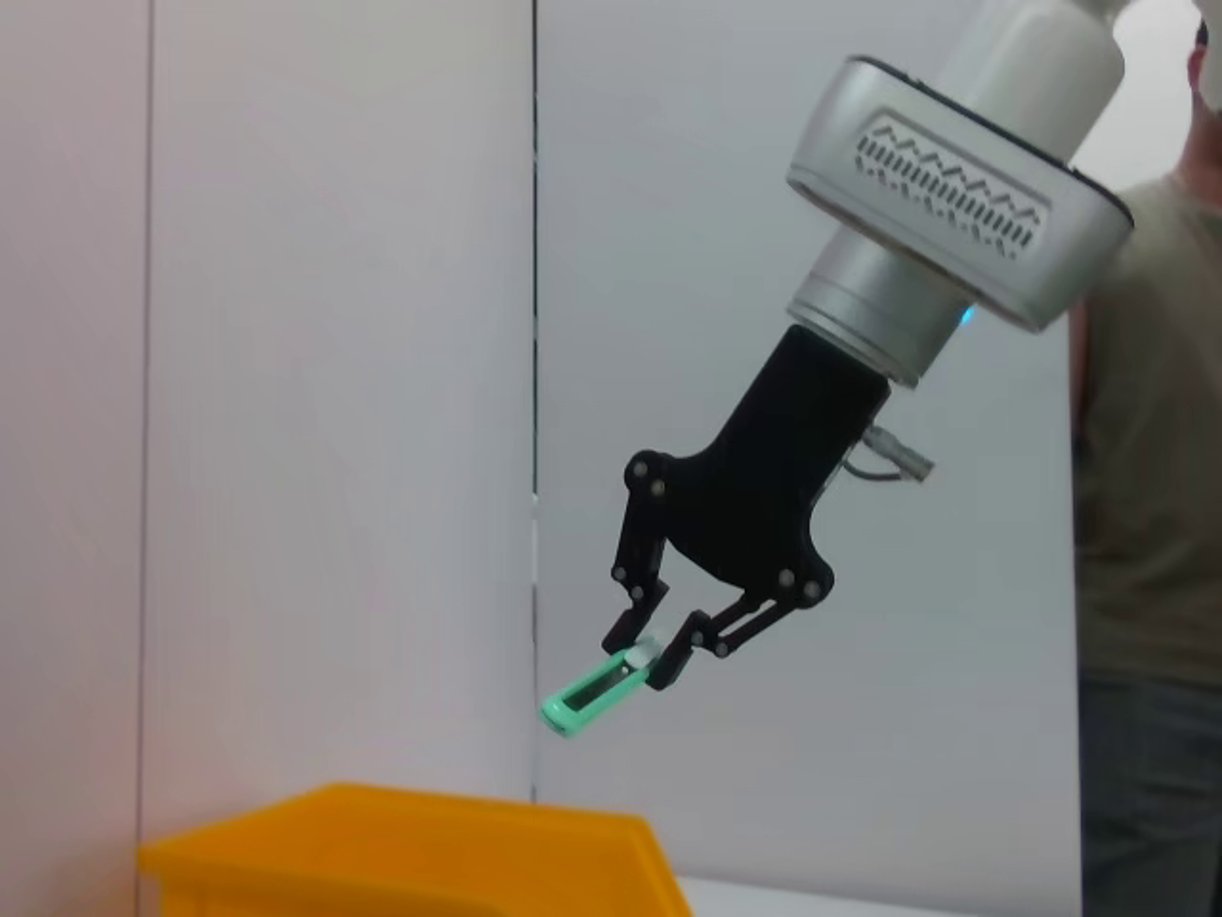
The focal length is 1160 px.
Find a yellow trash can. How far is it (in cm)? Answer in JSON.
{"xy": [337, 851], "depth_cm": 61.2}
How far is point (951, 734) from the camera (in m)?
0.814
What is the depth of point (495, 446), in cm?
88.5
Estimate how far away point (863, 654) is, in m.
0.838
